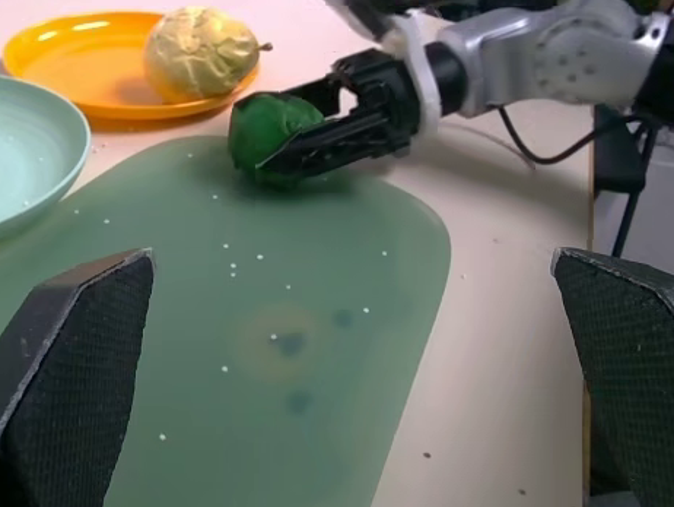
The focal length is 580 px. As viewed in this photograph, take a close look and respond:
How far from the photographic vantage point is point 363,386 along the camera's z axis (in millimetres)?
245

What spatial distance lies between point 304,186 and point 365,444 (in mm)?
176

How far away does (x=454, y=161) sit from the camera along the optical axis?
1.358 feet

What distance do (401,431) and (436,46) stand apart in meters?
0.241

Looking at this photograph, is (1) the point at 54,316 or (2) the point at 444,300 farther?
(2) the point at 444,300

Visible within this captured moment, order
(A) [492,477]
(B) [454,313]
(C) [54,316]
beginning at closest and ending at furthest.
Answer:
(C) [54,316] < (A) [492,477] < (B) [454,313]

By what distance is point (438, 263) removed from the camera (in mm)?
317

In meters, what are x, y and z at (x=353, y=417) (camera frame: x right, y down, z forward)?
(0.006, 0.064, 0.232)

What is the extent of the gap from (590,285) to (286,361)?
0.558 feet

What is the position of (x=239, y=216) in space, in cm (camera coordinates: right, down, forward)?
(-5.4, -2.0, 31.9)

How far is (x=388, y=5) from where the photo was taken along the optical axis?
1.062ft

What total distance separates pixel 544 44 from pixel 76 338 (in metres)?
0.342

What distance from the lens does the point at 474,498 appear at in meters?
0.216

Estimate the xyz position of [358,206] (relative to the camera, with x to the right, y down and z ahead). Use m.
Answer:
(0.012, -0.028, 0.346)

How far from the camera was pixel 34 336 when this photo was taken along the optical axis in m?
0.065

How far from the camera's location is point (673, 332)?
74 millimetres

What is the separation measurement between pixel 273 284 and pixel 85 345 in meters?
0.210

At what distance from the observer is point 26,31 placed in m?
0.433

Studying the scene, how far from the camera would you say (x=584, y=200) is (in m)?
0.400

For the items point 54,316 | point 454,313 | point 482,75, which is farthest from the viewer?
point 482,75

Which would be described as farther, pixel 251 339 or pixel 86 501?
pixel 251 339

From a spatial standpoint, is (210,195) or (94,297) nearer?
(94,297)
